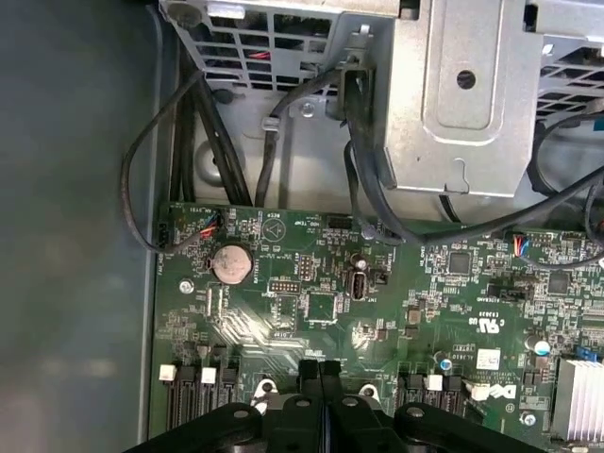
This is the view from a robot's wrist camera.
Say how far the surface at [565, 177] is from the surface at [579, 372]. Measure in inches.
4
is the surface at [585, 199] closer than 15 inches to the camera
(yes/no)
Yes
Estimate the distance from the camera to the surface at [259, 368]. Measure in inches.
8
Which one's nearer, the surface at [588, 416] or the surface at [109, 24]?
surface at [109, 24]
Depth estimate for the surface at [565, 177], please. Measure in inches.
9
